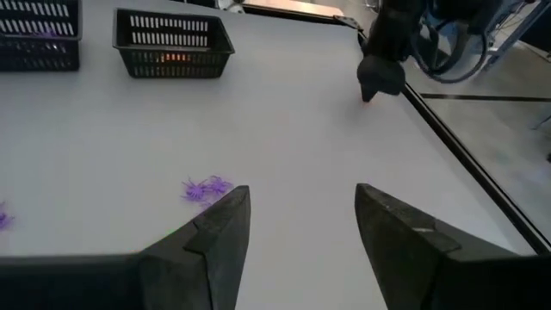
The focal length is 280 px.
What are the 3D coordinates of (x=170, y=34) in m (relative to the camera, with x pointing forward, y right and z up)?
(0.446, -0.167, 0.192)

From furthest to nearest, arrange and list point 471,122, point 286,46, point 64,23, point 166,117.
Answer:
point 471,122 → point 286,46 → point 64,23 → point 166,117

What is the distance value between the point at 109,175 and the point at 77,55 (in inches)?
7.18

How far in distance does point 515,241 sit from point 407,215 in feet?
1.32

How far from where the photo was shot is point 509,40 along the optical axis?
2697 mm

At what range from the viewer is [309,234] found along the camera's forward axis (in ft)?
0.96

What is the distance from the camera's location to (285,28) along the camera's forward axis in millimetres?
611

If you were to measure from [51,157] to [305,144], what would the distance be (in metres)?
0.29

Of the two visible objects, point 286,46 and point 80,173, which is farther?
point 286,46

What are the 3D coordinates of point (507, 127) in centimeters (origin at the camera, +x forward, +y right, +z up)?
(219.0, 184.6, 21.2)

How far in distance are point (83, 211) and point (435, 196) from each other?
0.41 m

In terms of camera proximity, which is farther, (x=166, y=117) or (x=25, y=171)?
(x=166, y=117)

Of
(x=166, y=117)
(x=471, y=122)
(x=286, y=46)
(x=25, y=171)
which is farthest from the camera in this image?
(x=471, y=122)

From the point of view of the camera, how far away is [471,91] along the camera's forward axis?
247.3 cm

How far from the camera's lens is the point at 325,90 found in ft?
1.59

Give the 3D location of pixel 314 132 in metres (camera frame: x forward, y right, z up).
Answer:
(0.405, 0.058, 0.031)

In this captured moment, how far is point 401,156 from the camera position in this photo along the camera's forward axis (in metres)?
0.42

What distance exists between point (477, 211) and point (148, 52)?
488mm

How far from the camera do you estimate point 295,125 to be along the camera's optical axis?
0.41m

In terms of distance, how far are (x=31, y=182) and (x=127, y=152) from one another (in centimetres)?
8.6

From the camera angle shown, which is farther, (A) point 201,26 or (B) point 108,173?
(A) point 201,26

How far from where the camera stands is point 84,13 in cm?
46.1

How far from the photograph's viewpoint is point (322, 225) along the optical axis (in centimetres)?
30.6
